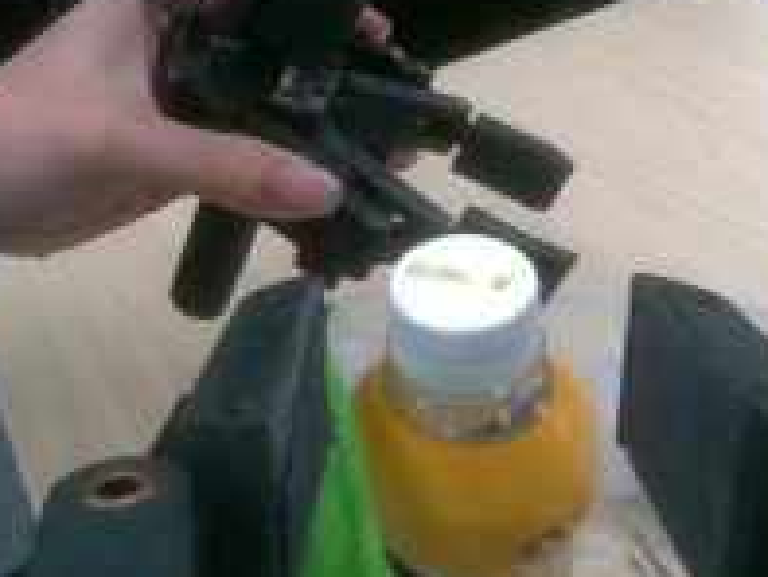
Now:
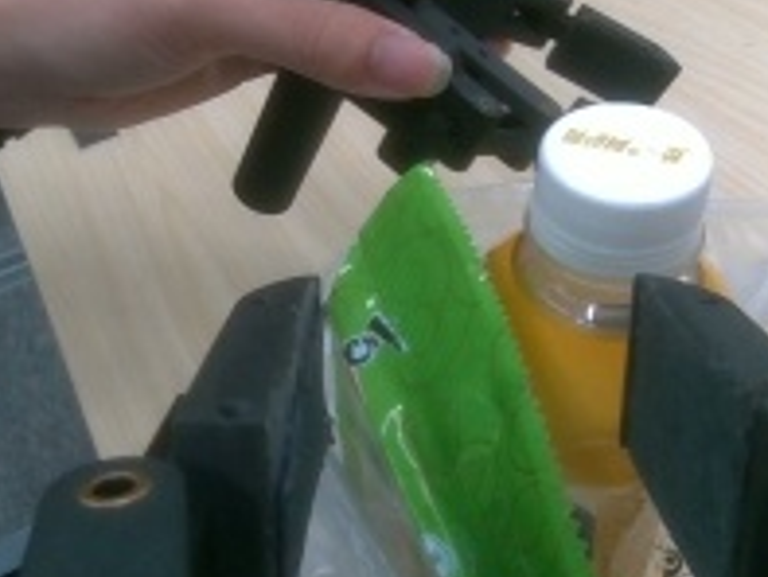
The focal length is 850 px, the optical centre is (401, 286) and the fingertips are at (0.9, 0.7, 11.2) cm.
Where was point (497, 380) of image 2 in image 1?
[346, 490]
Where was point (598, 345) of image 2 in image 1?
[466, 451]
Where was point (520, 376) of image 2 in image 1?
[363, 489]
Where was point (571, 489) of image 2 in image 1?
out of view
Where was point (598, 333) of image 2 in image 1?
[465, 441]
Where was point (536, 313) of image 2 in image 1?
[403, 427]
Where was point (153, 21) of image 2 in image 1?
[71, 163]
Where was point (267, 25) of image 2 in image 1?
[174, 161]
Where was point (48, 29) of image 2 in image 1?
out of view
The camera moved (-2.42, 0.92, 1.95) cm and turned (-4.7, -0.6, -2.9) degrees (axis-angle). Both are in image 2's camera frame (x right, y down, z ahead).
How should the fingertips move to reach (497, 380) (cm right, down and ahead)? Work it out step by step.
In image 1: (346, 490)
Lens distortion: small
Without the rotation = (346, 490) rotated by (4.7, 0.6, 2.9) degrees = (347, 415)
Parallax in x = 347 - 497 = -150 px
Pixels from centre = 347 - 401 = -54 px
Depth = (focal length · move right - pixels from centre · move ahead) / parallax = (850 · (-2.42) - (-54) · 1.95) / (-150) = (-2057 - (-105.3)) / (-150) = -1951.7 / (-150) = 13.0 cm
Right of the camera = (x - centre x) · depth / focal length = (497 - 401) · 13.0 / 850 = 1.5 cm
Down from the camera = (y - centre y) · depth / focal length = (380 - 286) · 13.0 / 850 = 1.4 cm
From the fingertips = (right, down, depth) - fingertips = (1.5, 1.4, 13.0) - (0.9, 0.7, 11.2) = (0.6, 0.7, 1.8) cm
Is that point where the fingertips would close? no
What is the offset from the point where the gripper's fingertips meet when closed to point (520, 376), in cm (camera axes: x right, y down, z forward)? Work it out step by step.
In image 1: (363, 489)
Lens distortion: small
Without the rotation = (363, 489) rotated by (4.7, 0.6, 2.9) degrees = (364, 415)
Parallax in x = 364 - 520 = -156 px
Pixels from centre = 364 - 401 = -37 px
Depth = (focal length · move right - pixels from centre · move ahead) / parallax = (850 · (-2.42) - (-37) · 1.95) / (-156) = (-2057 - (-72.15)) / (-156) = -1984.85 / (-156) = 12.7 cm
Right of the camera = (x - centre x) · depth / focal length = (520 - 401) · 12.7 / 850 = 1.8 cm
Down from the camera = (y - centre y) · depth / focal length = (376 - 286) · 12.7 / 850 = 1.3 cm
From the fingertips = (right, down, depth) - fingertips = (1.8, 1.3, 12.7) - (0.9, 0.7, 11.2) = (0.9, 0.6, 1.5) cm
Is that point where the fingertips would close? maybe
